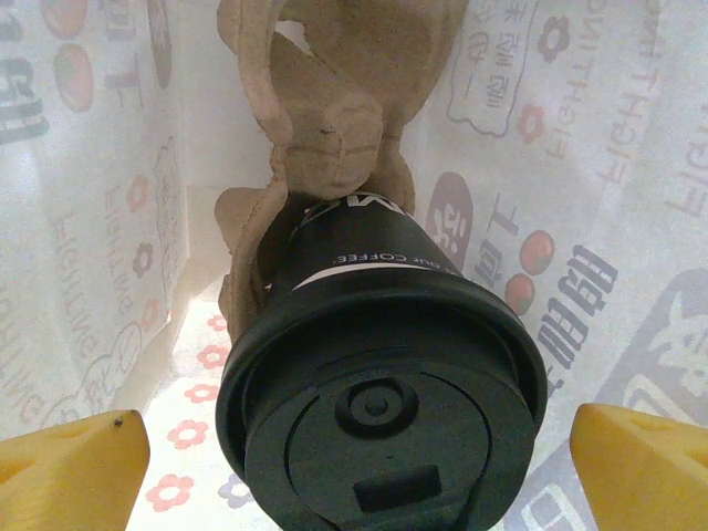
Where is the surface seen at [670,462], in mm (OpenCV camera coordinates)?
(49, 31, 67)

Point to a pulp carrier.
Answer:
(331, 122)

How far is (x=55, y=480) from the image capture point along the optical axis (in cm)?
6.7

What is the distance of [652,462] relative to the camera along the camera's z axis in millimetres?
71

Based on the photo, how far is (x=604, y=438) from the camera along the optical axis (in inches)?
3.27

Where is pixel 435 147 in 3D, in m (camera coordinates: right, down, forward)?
(0.039, -0.057, 0.209)

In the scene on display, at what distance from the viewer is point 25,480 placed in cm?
6.4

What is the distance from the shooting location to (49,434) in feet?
0.26

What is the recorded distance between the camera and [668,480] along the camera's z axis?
2.64 inches

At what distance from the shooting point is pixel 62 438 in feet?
0.25

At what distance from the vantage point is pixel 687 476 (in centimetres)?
6.4
